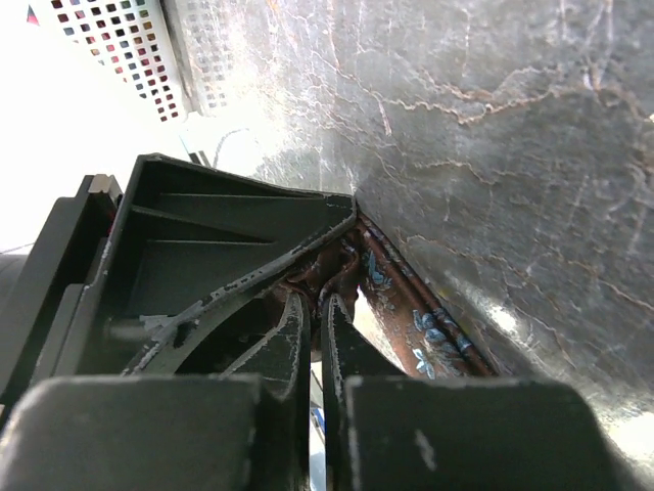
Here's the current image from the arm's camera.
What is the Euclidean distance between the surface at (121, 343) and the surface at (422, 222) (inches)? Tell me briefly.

The estimated distance from the surface at (422, 222) to the surface at (121, 343) is 3.7 in.

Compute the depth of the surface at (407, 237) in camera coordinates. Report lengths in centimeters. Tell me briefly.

The camera sees the surface at (407, 237) at a depth of 13.4 cm.

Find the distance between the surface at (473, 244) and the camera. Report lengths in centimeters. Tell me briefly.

The range from the camera to the surface at (473, 244) is 10.5 cm.

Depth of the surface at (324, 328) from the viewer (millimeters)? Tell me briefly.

Looking through the camera, the surface at (324, 328) is about 108 mm away.

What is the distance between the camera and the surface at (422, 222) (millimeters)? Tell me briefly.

Relative to the camera, the surface at (422, 222) sits at a depth of 122 mm.

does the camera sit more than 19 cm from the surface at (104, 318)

no

